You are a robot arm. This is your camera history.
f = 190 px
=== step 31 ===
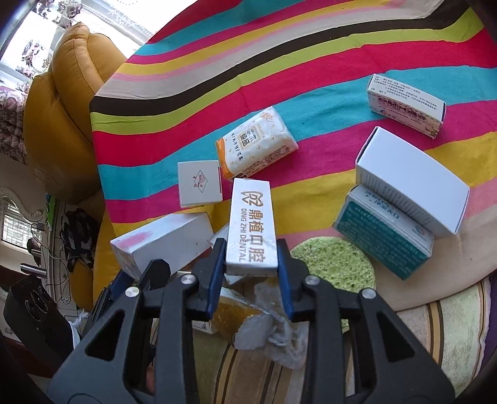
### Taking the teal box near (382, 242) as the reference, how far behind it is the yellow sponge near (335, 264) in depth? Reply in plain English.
Roughly 0.024 meters farther from the camera.

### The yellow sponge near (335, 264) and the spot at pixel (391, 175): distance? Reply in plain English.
Straight line: 0.071 meters.

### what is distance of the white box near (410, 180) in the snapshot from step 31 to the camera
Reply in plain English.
I'd say 0.084 meters.

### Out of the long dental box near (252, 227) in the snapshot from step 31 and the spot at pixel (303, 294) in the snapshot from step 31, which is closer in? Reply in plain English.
Should be the spot at pixel (303, 294) in the snapshot from step 31.

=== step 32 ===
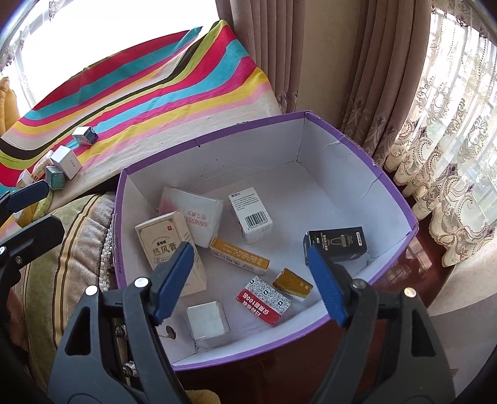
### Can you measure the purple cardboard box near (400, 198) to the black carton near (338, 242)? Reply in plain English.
Somewhere around 0.100 meters.

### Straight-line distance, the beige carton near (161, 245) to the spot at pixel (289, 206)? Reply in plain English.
They're about 0.202 meters apart.

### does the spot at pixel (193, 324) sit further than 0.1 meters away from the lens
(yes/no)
yes

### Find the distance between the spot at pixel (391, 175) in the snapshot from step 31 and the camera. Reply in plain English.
Looks like 0.092 meters.

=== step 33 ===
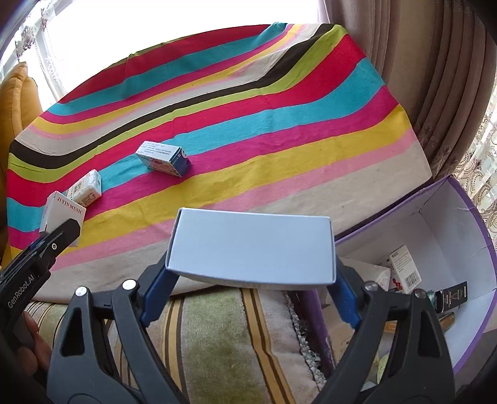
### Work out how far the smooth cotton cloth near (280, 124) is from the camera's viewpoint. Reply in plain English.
The camera is 0.275 meters from the smooth cotton cloth near (280, 124).

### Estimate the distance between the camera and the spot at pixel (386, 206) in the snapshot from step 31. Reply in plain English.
Roughly 0.099 meters from the viewpoint.

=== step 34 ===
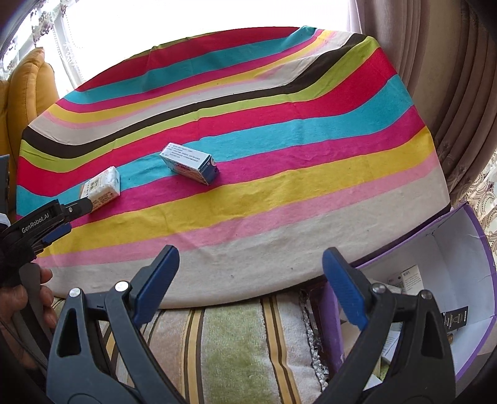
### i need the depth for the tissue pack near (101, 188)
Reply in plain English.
It's roughly 0.207 meters from the lens.

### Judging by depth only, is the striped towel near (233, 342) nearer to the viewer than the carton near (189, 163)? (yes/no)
yes

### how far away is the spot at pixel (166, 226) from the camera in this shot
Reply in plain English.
That's 0.196 meters.

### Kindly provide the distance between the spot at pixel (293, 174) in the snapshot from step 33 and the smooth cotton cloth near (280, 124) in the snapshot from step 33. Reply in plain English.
Approximately 0.104 meters.

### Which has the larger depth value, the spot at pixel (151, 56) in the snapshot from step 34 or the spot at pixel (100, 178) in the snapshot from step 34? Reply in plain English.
Farther: the spot at pixel (151, 56) in the snapshot from step 34

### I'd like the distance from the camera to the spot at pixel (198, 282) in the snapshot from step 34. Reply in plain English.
Estimated at 0.159 meters.

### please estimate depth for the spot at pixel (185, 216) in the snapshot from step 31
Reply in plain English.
0.173 meters, roughly.

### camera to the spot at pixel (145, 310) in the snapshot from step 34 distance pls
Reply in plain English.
The spot at pixel (145, 310) in the snapshot from step 34 sits about 0.063 meters away.

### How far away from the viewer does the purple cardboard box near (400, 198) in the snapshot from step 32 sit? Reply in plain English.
Roughly 0.180 meters from the viewpoint.

